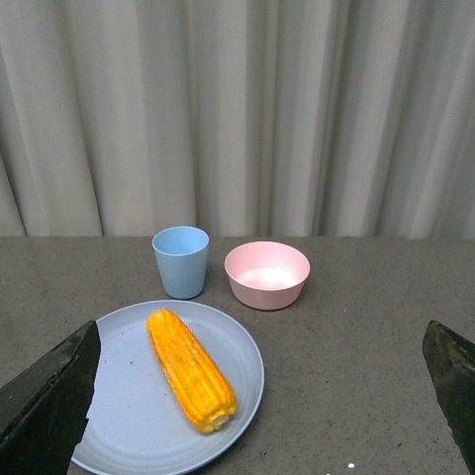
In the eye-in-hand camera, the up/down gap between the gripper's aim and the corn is 23.2 cm down.
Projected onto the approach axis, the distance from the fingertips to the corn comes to 19.7 cm.
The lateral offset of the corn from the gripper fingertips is 3.9 cm left.
